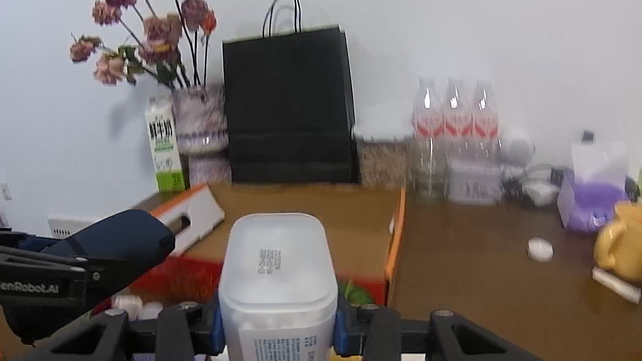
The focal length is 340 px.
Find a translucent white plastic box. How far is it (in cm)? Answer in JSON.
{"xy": [277, 259], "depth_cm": 11.5}
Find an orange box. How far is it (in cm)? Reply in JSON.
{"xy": [393, 250], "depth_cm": 30.8}
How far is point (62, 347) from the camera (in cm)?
6.7
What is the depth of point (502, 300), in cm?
31.4
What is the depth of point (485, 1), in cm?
52.5
